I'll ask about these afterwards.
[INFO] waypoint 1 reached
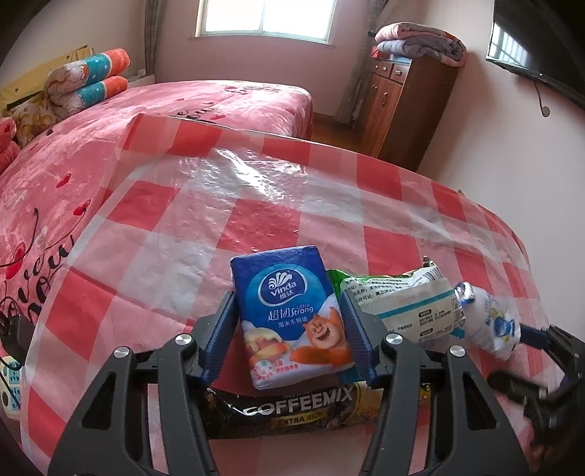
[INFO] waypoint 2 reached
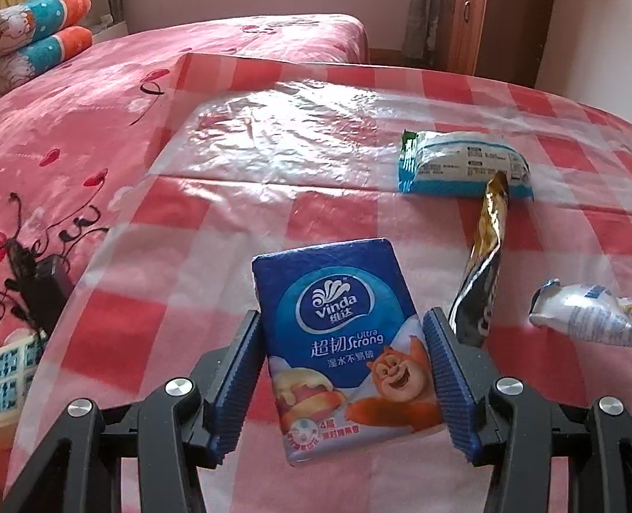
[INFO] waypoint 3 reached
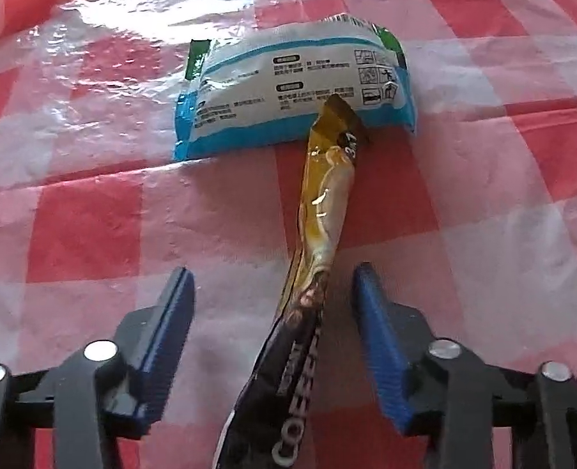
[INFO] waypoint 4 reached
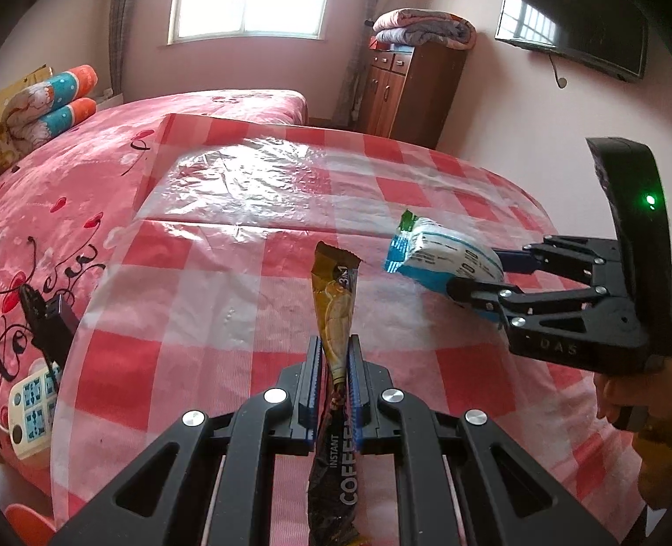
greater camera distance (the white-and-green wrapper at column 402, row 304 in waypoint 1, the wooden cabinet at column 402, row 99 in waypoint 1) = The wooden cabinet
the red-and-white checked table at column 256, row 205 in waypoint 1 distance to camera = 19 cm
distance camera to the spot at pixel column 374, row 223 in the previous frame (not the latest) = 14 cm
